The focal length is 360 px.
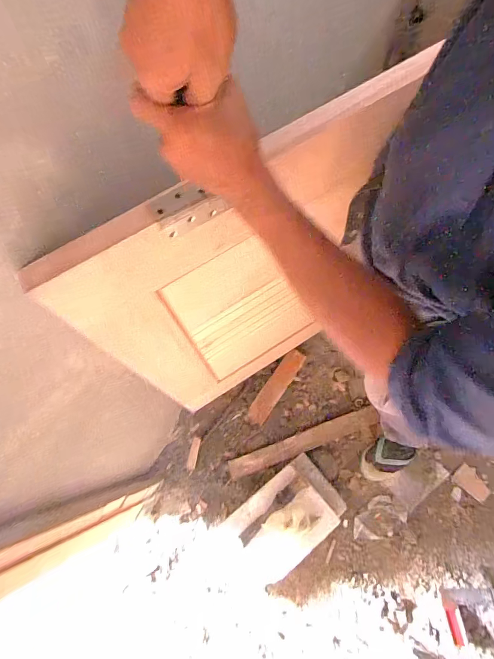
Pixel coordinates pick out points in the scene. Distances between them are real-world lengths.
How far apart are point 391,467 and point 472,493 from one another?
264 mm

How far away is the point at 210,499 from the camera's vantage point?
1.111 m

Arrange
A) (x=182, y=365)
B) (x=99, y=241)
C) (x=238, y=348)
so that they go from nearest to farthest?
1. (x=99, y=241)
2. (x=182, y=365)
3. (x=238, y=348)

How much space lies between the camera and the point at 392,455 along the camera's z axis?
1.134 meters

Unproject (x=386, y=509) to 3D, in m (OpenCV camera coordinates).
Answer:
(0.424, 0.547, 1.098)

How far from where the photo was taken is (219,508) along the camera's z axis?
110.8 centimetres

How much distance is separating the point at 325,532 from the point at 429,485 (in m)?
0.400

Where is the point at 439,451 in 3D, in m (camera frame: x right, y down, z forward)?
(0.617, 0.389, 1.153)

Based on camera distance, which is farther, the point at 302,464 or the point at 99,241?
the point at 302,464

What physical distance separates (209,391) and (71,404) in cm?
47.7

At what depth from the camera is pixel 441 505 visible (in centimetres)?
109.4

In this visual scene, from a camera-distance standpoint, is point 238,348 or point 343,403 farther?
point 343,403

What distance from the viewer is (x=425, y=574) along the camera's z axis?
0.991 meters

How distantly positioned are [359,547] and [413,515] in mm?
197

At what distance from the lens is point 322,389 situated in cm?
121.0

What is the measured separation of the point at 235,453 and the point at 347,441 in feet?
1.188

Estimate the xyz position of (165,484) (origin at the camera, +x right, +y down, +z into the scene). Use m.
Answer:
(-0.249, 0.472, 1.100)

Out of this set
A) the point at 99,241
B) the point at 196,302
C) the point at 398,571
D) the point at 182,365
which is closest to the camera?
the point at 99,241

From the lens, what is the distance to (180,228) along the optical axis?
0.426 metres

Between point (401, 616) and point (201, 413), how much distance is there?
780mm

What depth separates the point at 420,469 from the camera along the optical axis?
114.0 centimetres

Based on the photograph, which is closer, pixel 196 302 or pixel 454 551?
pixel 196 302

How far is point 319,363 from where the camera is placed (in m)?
1.223
